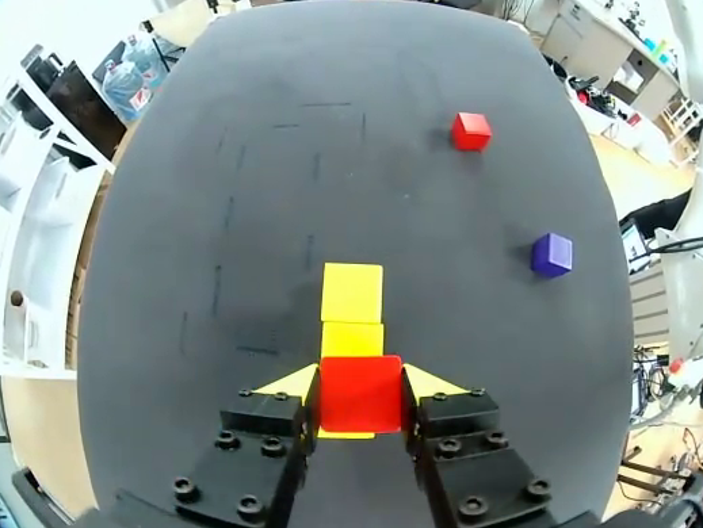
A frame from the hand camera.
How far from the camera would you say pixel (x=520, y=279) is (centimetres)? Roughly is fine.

23cm from the camera.

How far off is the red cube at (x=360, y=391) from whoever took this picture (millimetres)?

I'd say 105mm.

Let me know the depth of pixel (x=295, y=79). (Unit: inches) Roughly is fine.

About 12in from the camera.

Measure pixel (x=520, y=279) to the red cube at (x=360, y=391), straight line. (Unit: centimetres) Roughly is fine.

Approximately 20cm.

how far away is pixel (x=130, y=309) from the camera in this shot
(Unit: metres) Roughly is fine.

Its depth is about 0.23m.

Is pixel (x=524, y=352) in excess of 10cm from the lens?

yep

